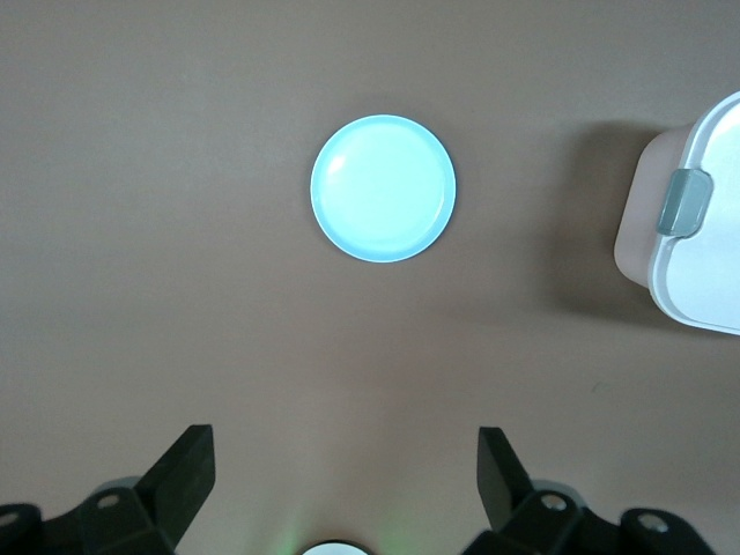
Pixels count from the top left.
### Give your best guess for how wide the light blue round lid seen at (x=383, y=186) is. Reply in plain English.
Somewhere near 18.4 cm.

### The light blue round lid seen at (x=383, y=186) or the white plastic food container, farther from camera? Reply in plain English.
The light blue round lid, I'd say.

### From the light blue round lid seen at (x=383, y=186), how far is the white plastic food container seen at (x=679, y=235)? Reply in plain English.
Estimated: 33.2 cm.

